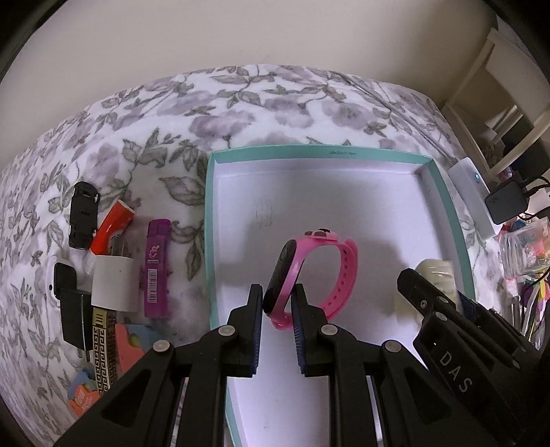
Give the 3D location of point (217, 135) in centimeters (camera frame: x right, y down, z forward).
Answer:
(-5.8, -10.3, 19.3)

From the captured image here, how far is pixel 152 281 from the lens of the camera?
13.9 centimetres

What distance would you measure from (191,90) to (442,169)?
35.9cm

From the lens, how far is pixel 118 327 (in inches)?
4.58

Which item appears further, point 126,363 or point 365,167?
point 365,167

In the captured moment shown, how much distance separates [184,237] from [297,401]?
158 mm

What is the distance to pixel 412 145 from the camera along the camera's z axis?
0.214 metres

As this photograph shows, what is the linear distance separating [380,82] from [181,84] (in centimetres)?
33.4

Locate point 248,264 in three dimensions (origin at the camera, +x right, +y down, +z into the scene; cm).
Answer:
(-1.9, 2.1, 15.5)

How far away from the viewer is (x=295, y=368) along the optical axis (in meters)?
0.132

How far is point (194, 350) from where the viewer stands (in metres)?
0.068

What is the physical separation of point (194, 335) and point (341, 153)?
0.192 m

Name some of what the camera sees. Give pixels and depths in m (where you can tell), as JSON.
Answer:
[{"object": "purple lighter", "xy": [156, 268], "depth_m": 0.142}, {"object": "orange-red tube", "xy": [113, 224], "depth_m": 0.140}, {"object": "black adapter", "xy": [74, 316]}, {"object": "black toy car", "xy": [83, 215]}, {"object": "white plug", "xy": [112, 284], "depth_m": 0.121}]

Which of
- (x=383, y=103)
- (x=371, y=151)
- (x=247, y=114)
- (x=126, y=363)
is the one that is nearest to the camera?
(x=126, y=363)

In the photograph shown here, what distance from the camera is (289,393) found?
12.5 centimetres

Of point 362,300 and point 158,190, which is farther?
point 158,190

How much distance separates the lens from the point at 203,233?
16.4 cm

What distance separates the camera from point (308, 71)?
0.822ft
